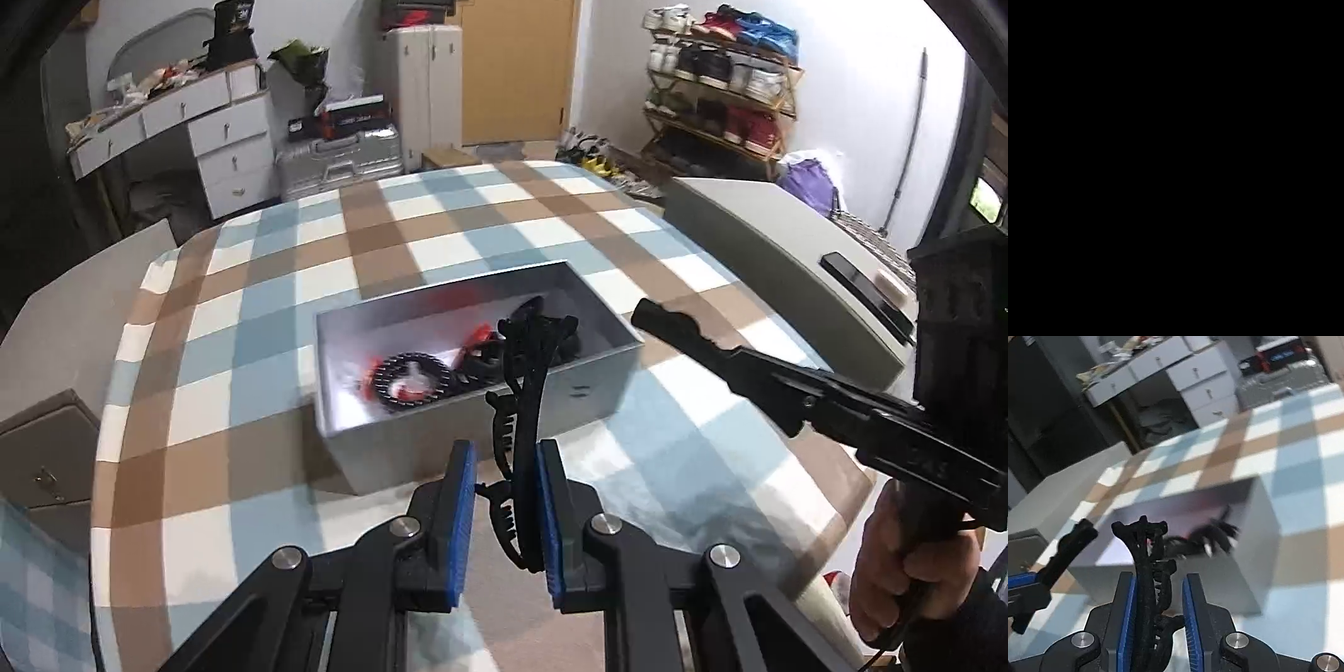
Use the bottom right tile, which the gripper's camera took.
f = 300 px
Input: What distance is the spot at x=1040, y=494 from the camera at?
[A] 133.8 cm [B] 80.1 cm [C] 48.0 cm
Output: B
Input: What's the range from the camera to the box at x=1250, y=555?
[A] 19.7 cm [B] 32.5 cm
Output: A
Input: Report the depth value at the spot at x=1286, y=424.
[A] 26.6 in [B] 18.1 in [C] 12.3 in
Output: B
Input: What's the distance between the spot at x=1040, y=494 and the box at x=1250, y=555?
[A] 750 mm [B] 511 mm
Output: A
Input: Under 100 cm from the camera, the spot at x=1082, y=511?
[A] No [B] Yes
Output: B
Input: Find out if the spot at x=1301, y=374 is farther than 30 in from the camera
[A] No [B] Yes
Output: B
